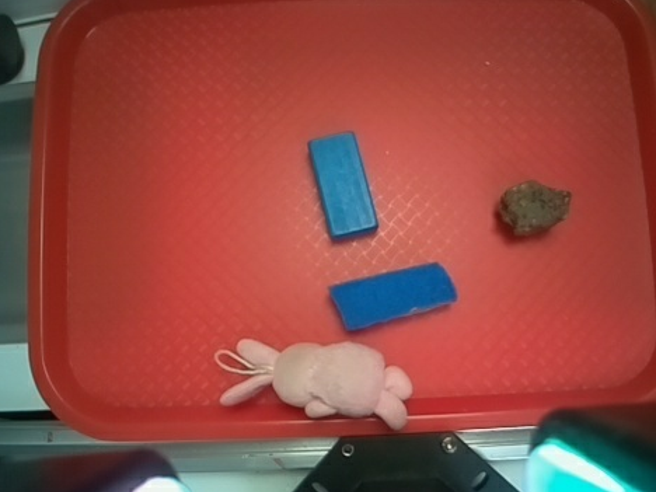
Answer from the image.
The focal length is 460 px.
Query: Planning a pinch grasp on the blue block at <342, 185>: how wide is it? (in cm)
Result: 3.0 cm
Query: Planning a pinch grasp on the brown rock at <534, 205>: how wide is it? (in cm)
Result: 4.5 cm
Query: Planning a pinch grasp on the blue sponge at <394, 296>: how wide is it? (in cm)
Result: 2.9 cm
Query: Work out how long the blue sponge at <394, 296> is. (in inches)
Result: 2.8 in
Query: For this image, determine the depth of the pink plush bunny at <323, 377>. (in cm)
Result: 24.9 cm
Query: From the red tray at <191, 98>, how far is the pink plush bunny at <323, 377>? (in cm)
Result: 19.9 cm
